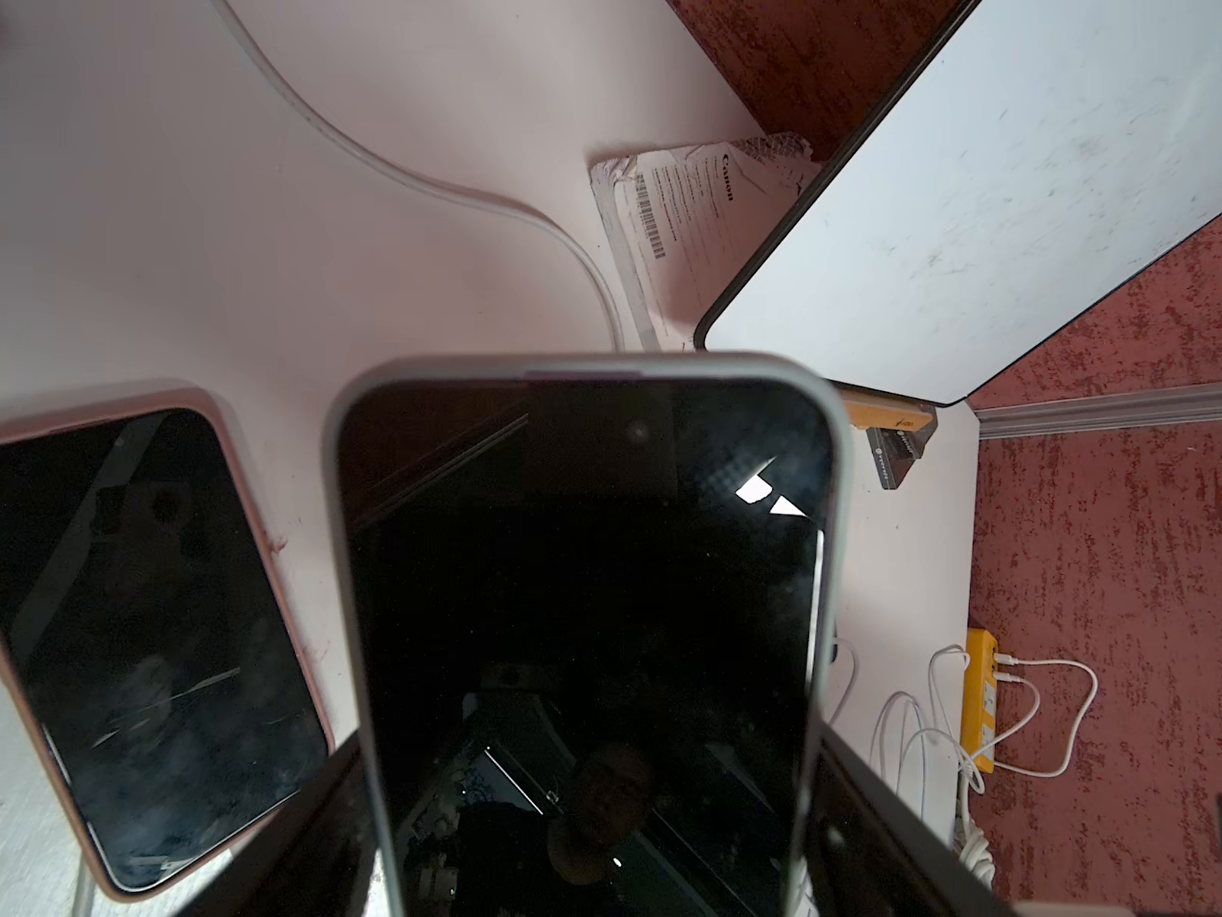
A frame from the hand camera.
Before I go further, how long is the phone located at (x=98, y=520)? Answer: 14.8 cm
